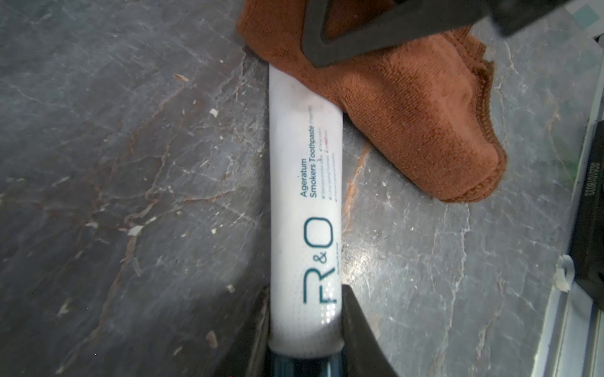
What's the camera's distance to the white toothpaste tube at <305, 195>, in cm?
9.0
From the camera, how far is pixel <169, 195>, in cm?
9.9
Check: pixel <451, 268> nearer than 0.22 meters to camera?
Yes.
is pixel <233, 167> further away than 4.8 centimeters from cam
Yes.
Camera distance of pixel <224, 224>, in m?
0.102
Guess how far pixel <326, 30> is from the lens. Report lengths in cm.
10.4
